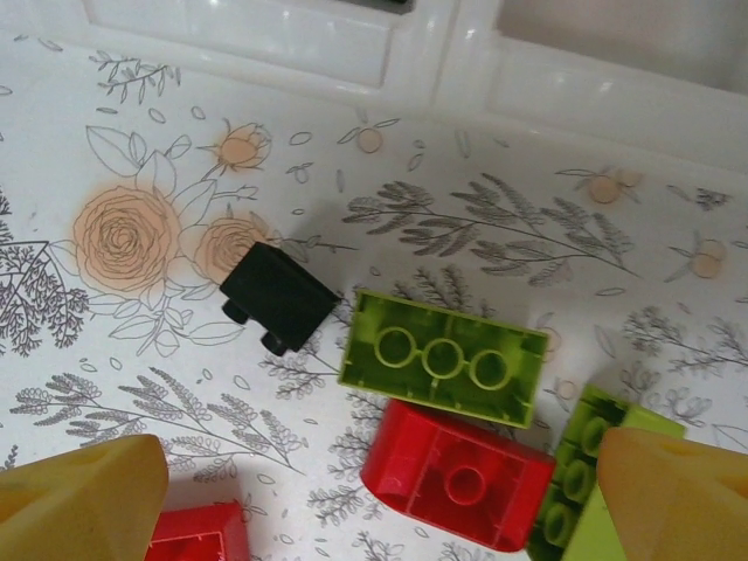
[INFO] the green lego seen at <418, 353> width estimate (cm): 3.2
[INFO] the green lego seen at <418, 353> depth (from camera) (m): 0.154
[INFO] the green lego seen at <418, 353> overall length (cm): 6.3
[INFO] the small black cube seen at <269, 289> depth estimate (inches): 5.5
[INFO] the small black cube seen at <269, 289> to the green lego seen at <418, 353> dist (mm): 54
